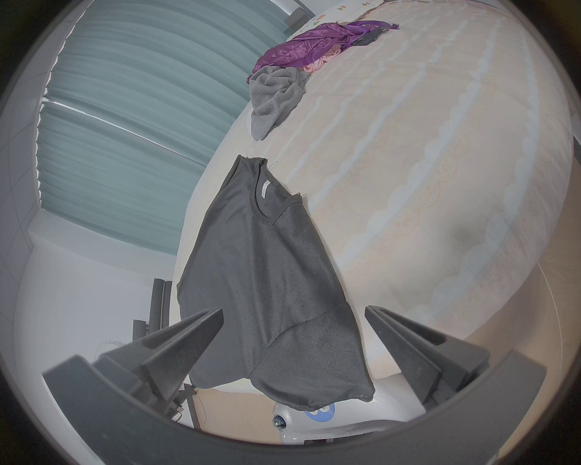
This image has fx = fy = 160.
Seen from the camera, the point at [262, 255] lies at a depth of 21.8 centimetres.
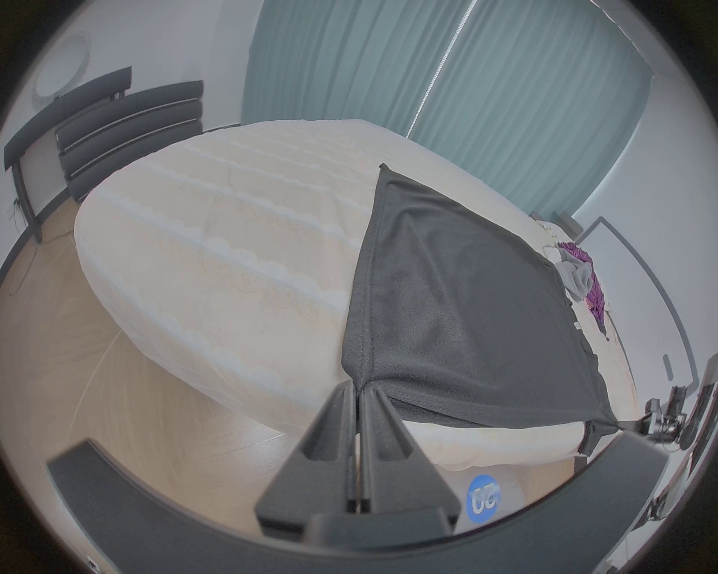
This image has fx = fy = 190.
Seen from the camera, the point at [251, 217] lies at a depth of 17.1 centimetres.
